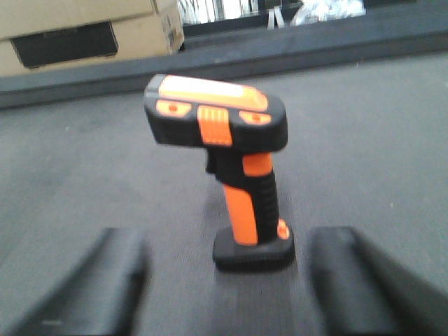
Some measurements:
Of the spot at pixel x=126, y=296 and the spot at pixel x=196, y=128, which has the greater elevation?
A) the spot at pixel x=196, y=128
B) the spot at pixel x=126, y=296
B)

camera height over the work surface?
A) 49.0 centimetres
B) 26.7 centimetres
B)

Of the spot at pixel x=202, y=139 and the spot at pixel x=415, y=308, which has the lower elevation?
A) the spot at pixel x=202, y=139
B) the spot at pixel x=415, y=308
A)

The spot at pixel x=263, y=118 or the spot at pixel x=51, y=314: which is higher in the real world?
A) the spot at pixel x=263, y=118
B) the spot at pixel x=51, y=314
B)

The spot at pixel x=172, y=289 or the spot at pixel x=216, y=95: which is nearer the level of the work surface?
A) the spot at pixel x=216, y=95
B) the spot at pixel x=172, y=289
B)

